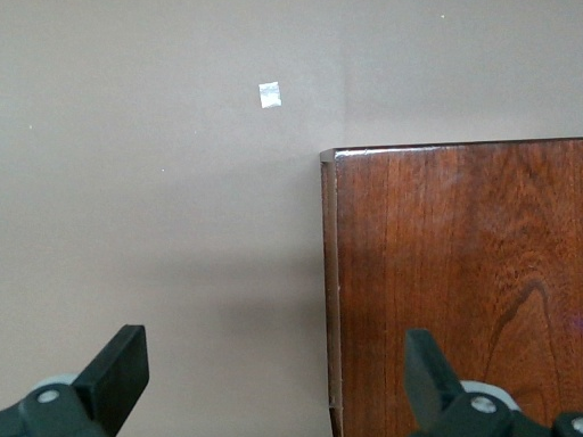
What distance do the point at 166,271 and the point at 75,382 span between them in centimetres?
47.7

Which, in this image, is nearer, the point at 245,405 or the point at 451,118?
the point at 451,118

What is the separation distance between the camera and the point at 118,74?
1.785 feet

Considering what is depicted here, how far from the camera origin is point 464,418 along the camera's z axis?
3.76 inches

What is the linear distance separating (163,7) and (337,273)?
0.403 metres

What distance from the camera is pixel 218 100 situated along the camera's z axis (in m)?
0.549

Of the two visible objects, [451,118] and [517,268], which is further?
[451,118]

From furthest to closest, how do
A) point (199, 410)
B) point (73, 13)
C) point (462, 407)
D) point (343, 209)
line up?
point (199, 410) → point (73, 13) → point (343, 209) → point (462, 407)

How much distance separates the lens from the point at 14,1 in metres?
0.533

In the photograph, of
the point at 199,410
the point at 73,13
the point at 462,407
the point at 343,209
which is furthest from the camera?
the point at 199,410

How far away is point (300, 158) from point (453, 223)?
0.246 meters

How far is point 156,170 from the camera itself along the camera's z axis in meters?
0.559

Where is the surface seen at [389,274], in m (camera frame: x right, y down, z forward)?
(0.079, 0.045, 0.362)

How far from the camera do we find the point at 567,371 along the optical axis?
1.227 ft

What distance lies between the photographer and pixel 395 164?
1.151ft

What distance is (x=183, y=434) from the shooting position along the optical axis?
0.604 meters

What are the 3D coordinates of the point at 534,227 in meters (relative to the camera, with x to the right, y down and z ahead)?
(0.192, 0.007, 0.358)

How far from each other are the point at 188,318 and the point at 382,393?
0.975 ft

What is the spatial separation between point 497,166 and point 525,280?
0.095 metres

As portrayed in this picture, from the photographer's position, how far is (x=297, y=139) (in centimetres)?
55.5

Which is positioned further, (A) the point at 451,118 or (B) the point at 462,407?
(A) the point at 451,118

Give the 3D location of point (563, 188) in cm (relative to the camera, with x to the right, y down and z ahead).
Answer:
(21.3, -2.4, 35.5)

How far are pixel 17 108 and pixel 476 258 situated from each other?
0.567m
